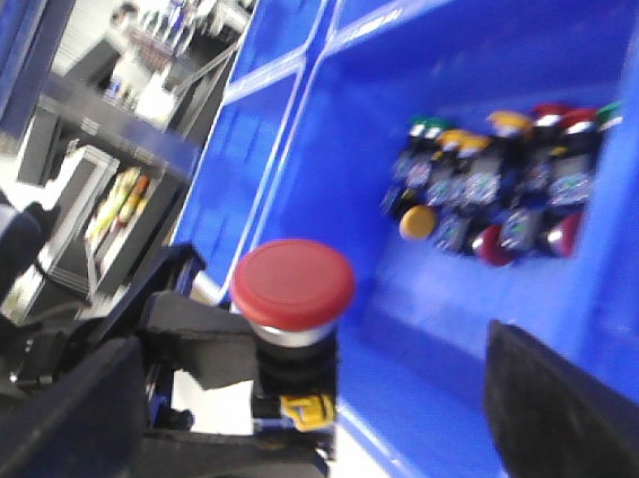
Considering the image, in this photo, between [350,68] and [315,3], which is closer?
[350,68]

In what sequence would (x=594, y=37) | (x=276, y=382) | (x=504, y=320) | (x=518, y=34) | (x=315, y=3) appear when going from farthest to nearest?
(x=315, y=3), (x=504, y=320), (x=518, y=34), (x=594, y=37), (x=276, y=382)

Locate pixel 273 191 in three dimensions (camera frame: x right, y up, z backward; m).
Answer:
(-0.051, 0.054, -0.619)

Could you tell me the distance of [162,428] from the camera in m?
0.215

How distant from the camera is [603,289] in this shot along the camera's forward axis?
24.4 cm

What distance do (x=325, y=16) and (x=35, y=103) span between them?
0.535 meters

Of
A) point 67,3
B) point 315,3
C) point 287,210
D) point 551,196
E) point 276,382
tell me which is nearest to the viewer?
point 276,382

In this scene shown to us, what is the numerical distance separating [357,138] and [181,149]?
0.521 metres

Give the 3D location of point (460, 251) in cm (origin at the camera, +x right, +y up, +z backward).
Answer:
(13.3, -1.2, -53.4)

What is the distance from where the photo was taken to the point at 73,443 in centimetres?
8.5

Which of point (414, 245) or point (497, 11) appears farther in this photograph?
point (414, 245)

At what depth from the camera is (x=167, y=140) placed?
3.452ft

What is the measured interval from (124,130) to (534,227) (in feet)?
2.627

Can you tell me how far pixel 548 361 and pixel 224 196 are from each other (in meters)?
0.991

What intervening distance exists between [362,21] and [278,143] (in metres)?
0.182

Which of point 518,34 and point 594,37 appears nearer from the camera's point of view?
point 594,37

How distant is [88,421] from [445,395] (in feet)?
1.538

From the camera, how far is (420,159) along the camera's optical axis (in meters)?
0.631

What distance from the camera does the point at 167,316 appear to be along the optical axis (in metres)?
0.228

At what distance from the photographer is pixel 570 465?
3.36 inches

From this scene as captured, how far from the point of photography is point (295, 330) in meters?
0.160

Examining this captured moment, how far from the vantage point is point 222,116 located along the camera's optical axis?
1.029 metres

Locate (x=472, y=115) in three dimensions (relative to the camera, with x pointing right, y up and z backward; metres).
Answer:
(0.160, 0.129, -0.585)
